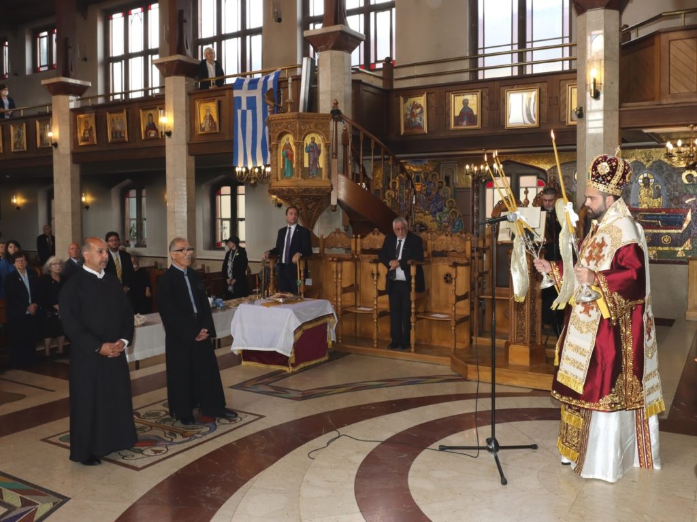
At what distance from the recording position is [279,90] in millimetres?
11422

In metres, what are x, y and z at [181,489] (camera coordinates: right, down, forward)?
(-1.10, 1.50, 4.39)

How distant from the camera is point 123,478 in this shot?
4.58 m

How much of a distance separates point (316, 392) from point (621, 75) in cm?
672

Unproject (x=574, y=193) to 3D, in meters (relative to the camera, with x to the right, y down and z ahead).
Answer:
(4.14, -1.24, 12.22)

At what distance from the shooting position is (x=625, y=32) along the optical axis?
31.6 feet

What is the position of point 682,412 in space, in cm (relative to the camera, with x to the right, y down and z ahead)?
(295, 134, 590)

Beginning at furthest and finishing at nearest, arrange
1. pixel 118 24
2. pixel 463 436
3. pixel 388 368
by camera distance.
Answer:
pixel 118 24
pixel 388 368
pixel 463 436

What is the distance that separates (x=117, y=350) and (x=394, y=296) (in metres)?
4.14

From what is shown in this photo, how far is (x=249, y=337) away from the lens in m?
7.65

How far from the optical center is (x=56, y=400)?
21.6 ft

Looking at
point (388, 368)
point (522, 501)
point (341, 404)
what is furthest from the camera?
point (388, 368)

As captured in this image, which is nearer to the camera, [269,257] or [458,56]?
[269,257]

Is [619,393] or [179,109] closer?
[619,393]

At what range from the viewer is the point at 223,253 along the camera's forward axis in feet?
54.1

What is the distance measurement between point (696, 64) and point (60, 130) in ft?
41.2

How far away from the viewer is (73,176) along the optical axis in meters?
14.9

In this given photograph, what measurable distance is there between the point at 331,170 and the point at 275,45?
696cm

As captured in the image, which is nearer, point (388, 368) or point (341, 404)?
point (341, 404)

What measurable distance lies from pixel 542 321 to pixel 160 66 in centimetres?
864

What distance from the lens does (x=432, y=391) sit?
6699 millimetres

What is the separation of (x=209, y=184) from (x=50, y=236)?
170 inches

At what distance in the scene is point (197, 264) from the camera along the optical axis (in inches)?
661
